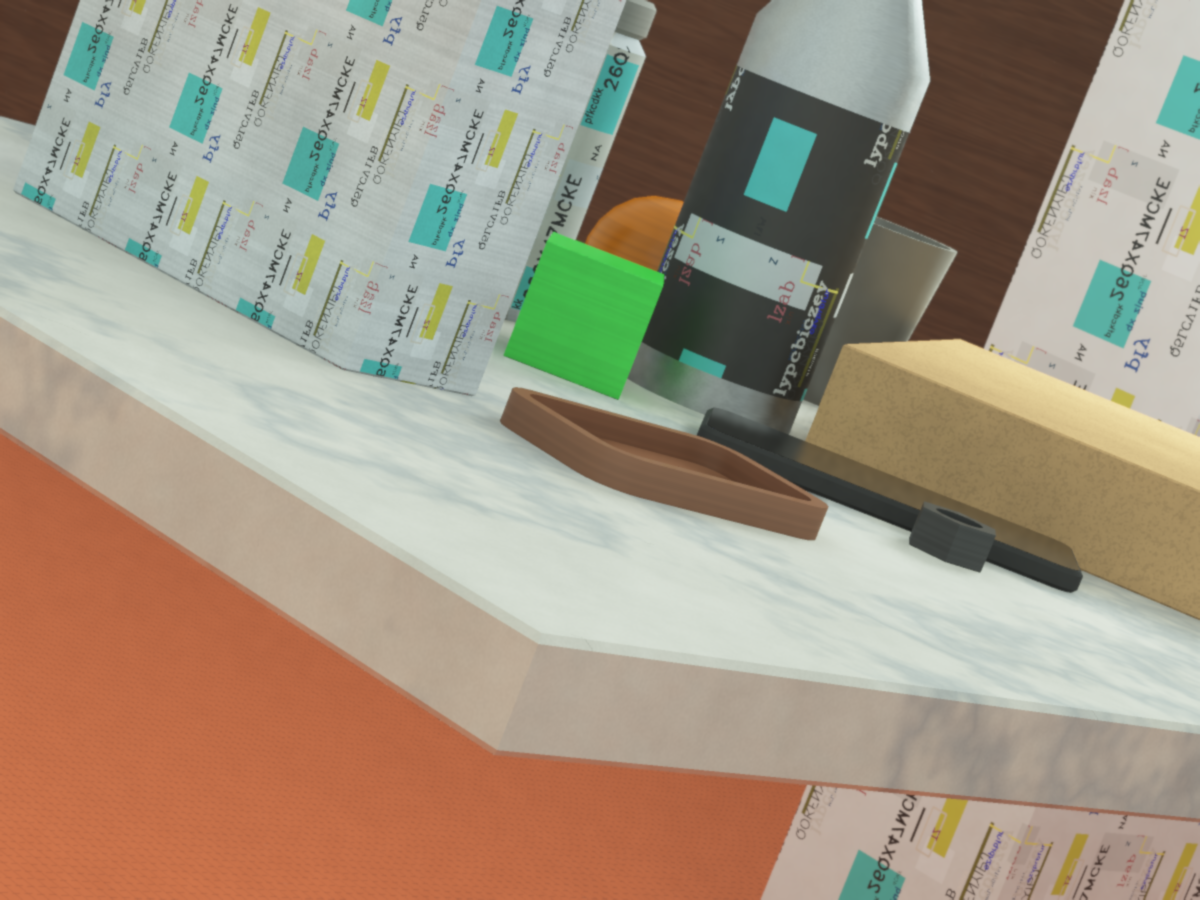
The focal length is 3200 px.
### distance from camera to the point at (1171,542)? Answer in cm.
115.5 centimetres

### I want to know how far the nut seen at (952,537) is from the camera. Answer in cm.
105.5 centimetres

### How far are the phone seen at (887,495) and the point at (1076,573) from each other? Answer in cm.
7.0 centimetres

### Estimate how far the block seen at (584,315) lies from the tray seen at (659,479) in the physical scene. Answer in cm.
19.6 centimetres

